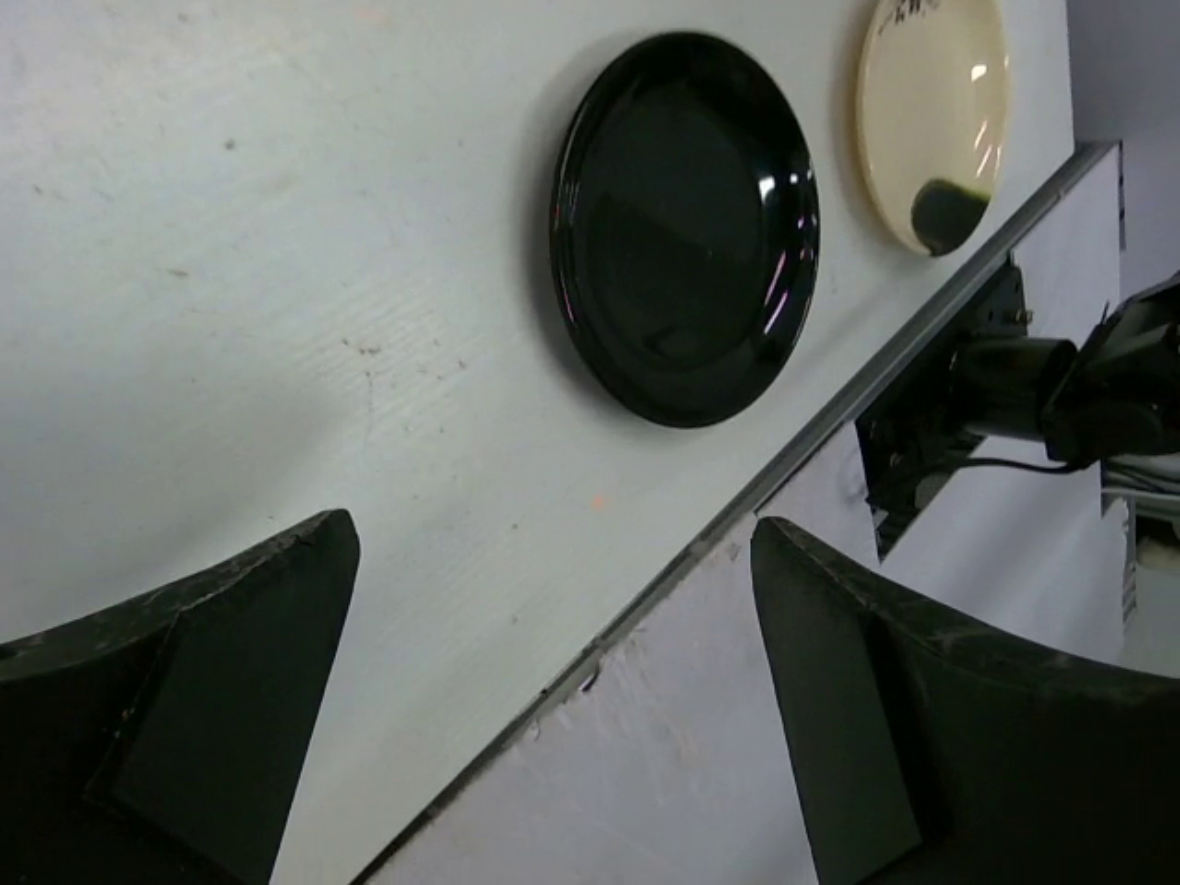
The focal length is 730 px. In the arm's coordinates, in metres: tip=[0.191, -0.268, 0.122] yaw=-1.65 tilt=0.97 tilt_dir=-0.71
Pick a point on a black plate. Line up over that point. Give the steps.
Black plate: at (683, 225)
Spot straight below the gripper: (347, 463)
Gap right in the picture ≈ 0.141 m
Gap up in the picture ≈ 0.083 m
Picture right, in the arm's axes = (cos(yaw), sin(yaw)) = (cos(-1.65), sin(-1.65)) = (-0.079, -0.997)
Picture up, in the arm's axes = (-sin(yaw), cos(yaw)) = (0.997, -0.079)
Move = gap right × picture right + gap up × picture up = 0.141 × (-0.079, -0.997) + 0.083 × (0.997, -0.079) = (0.072, -0.147) m
Target = tip + move = (0.191, -0.268) + (0.072, -0.147) = (0.263, -0.415) m
Length of the move = √(0.072² + (-0.147)²) = 0.164 m
Already lined up (within 0.02 m)? 0.164 ≥ 0.02, so no
